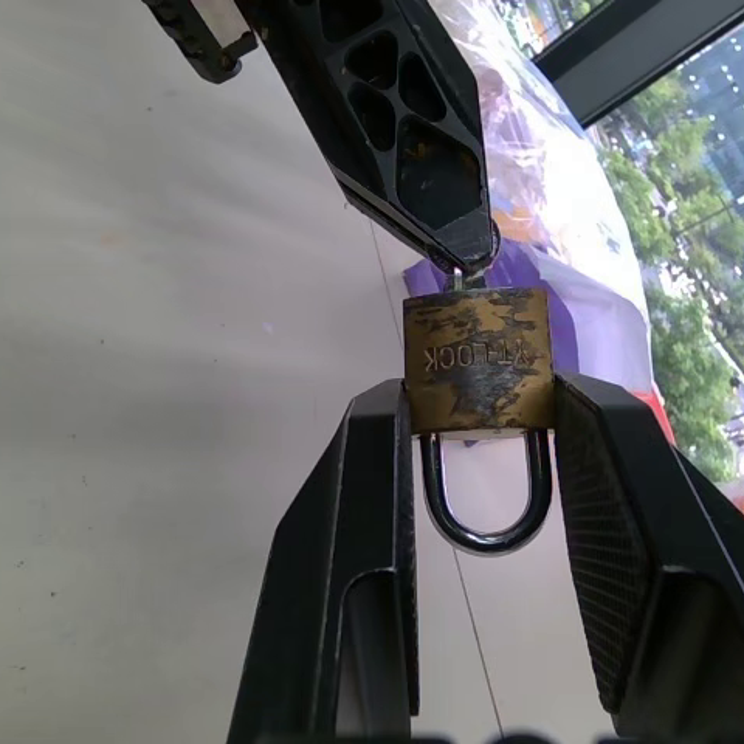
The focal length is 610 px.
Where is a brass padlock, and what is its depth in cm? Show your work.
Position in the image: (479, 357)
Opposite edges: (476, 290), (483, 554)
Size in pixels = √((483 − 476)² + (554 − 290)²) = 264 px
True size ≈ 4.4 cm
Depth = focal length × true size ÷ size in pixels = 610 × 4.4 ÷ 264 = 10.2 cm
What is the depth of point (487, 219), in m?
0.112
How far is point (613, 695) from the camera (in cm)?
7.0
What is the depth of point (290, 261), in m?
0.310
